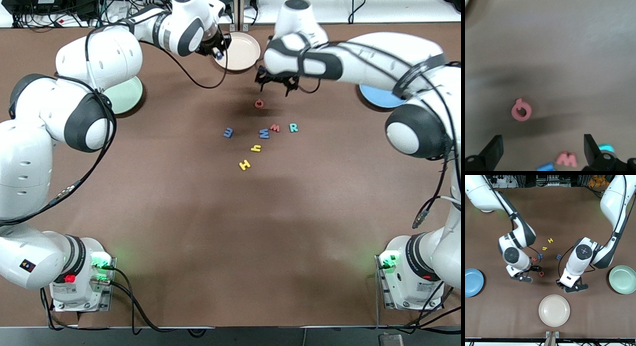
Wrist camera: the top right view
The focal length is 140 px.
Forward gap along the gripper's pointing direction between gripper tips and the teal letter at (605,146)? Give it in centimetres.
6.4
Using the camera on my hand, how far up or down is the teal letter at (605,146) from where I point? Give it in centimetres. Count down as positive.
+5.3
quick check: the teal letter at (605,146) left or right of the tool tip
right
